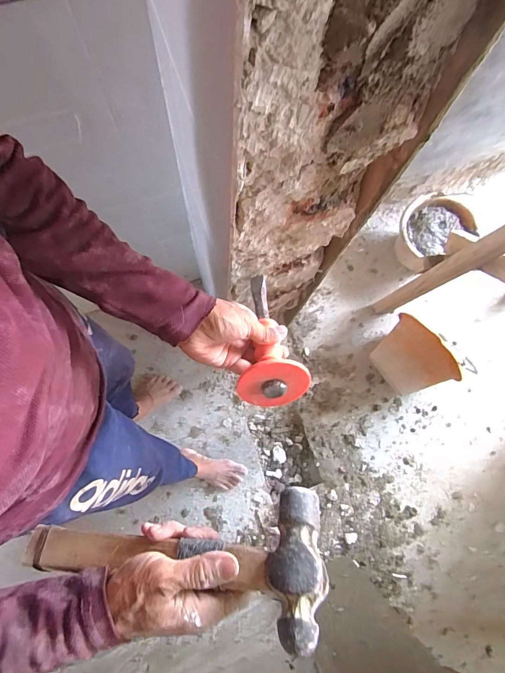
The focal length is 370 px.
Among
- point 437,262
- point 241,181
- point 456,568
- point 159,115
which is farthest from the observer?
point 456,568

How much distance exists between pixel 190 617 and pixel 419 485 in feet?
3.64

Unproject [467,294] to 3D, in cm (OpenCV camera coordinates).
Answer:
(74.1, -14.3, 134.0)

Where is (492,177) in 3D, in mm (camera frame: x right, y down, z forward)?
(897, -600, 1475)

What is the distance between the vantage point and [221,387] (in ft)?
4.08

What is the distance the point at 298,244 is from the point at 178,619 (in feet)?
1.36

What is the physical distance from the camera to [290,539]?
291 mm

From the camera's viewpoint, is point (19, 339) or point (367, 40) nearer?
point (367, 40)

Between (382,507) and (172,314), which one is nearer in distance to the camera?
(172,314)

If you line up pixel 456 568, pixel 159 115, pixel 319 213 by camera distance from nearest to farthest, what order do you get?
pixel 319 213 → pixel 159 115 → pixel 456 568

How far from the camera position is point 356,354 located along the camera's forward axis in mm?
1289

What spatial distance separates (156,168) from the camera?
74.0 cm

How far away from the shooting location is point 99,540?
0.34 m

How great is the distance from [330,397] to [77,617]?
3.470ft

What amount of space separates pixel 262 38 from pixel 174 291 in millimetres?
220

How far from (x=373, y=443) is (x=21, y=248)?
1161 millimetres

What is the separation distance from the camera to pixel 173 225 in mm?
897

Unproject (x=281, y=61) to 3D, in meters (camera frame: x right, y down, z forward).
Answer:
(0.015, -0.152, 0.209)

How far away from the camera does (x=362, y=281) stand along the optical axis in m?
1.35

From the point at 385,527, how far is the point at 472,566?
10.80 inches

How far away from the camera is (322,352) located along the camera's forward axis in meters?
1.28

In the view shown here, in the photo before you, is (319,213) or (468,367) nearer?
(319,213)

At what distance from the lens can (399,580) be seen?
3.664 ft
